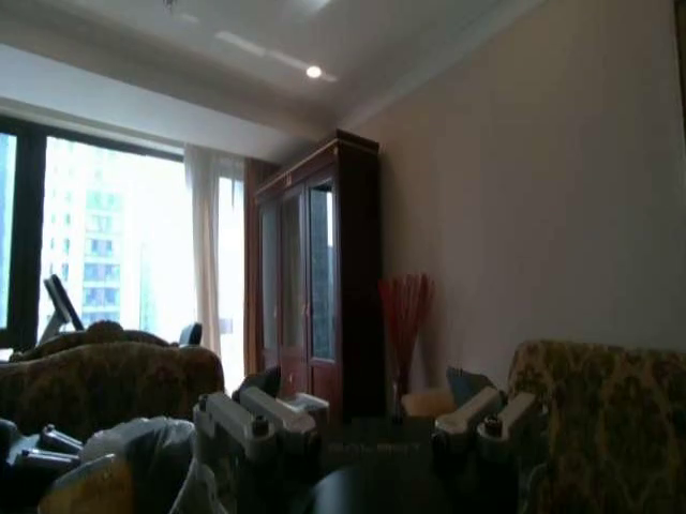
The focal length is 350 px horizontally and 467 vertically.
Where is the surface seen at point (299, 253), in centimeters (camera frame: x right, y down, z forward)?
(-40.3, -5.5, 305.5)

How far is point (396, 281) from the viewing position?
240.5 centimetres

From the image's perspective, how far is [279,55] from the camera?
261.0cm

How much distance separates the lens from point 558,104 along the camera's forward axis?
178.3 cm

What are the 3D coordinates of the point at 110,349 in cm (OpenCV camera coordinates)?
(-102.1, 28.9, 150.3)

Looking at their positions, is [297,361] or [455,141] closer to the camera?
[455,141]

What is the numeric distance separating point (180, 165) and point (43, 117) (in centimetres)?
111.1

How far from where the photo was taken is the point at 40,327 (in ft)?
9.580

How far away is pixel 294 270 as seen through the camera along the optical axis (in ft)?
10.283

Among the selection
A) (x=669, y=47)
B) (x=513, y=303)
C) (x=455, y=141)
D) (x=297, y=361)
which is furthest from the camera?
(x=297, y=361)

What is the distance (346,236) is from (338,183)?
0.978ft

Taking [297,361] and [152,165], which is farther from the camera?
[152,165]

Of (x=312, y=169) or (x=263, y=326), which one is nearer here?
(x=312, y=169)

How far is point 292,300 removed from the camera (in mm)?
3156

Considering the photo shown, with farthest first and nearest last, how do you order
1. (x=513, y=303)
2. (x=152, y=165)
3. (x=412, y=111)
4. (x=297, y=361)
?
1. (x=152, y=165)
2. (x=297, y=361)
3. (x=412, y=111)
4. (x=513, y=303)

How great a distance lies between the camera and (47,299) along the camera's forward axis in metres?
2.956

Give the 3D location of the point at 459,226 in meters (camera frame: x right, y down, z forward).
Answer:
(0.730, -0.169, 2.227)

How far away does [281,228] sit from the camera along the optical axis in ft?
10.950

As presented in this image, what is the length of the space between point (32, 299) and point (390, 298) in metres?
2.996

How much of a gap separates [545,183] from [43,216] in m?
3.846

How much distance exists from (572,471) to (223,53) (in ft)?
9.274

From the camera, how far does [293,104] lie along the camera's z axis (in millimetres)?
3205

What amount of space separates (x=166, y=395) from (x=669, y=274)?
2191 mm
